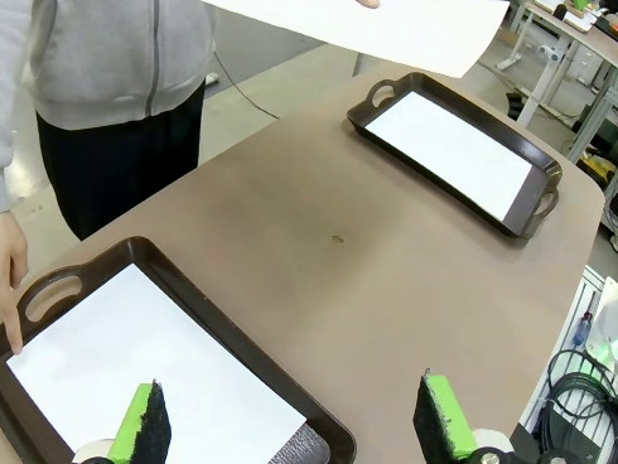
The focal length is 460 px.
far object the spot at (309,362) vs the spot at (448,57):
the spot at (309,362)
sensor-to-spot at (76,320) distance:
49.9 centimetres
Distance (the spot at (76,320), the spot at (309,362)):
29.1 centimetres
closer: the spot at (344,77) or the spot at (130,110):
the spot at (130,110)
the spot at (607,126) z-depth:
239.7 centimetres
sensor-to-spot at (213,301) distance:
55.8 centimetres
line length the spot at (213,301) to the spot at (448,57):
39.1 centimetres
